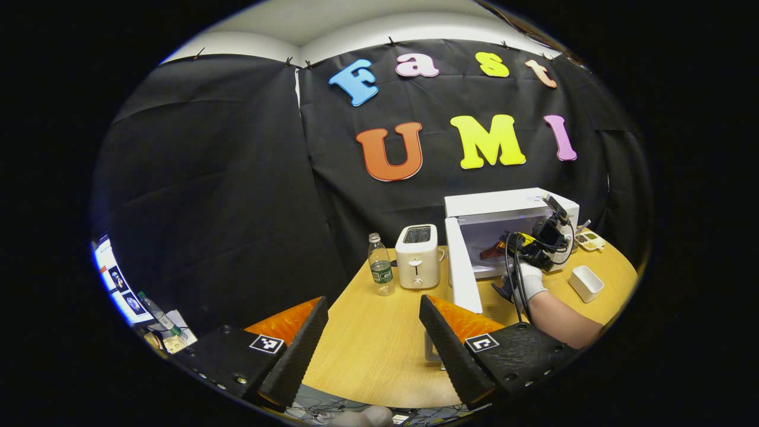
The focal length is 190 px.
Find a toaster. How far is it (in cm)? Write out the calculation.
Pixel: (417, 255)
Edge pixels: (397, 258), (438, 255)
Apparent size = sqrt((438 - 397)^2 + (258 - 255)^2) = 41 px
Real size ≈ 11.2 cm
Distance = focal length * real size / apparent size = 190 * 11.2 / 41 = 51.9 cm
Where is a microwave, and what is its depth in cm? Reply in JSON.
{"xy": [510, 205], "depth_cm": 41.6}
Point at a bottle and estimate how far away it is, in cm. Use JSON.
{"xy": [380, 264], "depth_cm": 48.0}
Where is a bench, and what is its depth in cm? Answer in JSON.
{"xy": [379, 344], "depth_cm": 32.7}
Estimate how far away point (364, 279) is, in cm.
61.5
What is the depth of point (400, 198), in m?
0.841
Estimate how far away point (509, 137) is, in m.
0.654
